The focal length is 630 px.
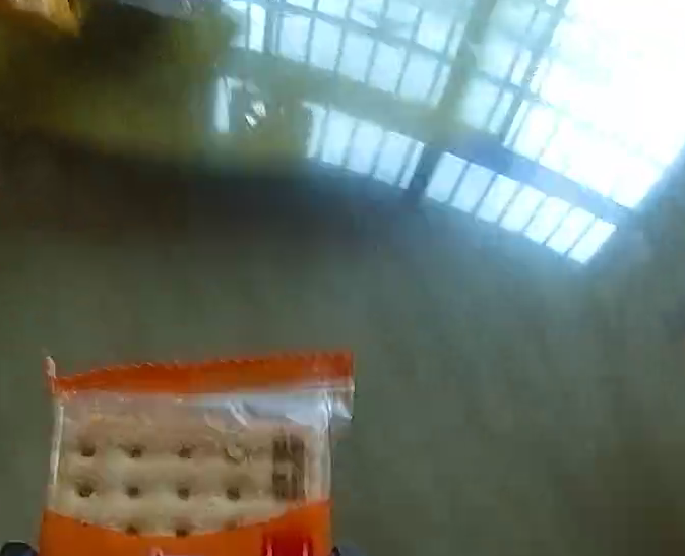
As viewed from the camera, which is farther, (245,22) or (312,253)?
(245,22)

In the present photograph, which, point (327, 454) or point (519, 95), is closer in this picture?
point (327, 454)

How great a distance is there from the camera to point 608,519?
0.566 feet

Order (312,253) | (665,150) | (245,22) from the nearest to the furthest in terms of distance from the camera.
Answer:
(312,253), (245,22), (665,150)

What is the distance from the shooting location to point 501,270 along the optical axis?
20.9 centimetres

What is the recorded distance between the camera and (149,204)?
0.197 meters

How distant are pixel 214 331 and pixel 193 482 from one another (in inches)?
3.06

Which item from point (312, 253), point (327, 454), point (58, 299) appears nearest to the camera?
point (327, 454)

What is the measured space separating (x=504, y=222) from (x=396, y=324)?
6.2 centimetres

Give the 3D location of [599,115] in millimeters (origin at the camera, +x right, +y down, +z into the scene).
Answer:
(120, -77, 265)

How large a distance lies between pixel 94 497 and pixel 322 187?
0.138 m

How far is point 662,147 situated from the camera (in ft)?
0.882

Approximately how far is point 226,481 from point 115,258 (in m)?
0.103

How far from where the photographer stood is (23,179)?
0.194 m

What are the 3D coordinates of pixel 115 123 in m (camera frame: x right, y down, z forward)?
(-0.072, -0.054, 0.196)

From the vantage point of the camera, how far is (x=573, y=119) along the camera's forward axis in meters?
0.258

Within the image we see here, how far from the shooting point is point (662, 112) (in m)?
0.284

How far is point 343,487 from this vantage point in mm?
162

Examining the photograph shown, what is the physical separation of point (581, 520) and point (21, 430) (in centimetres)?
16.6

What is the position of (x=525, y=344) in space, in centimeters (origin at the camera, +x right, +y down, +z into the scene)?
(6.0, 1.9, 19.7)

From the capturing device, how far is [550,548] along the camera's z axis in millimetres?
165

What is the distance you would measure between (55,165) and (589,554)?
21.5 cm

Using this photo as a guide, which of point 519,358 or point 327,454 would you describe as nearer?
point 327,454
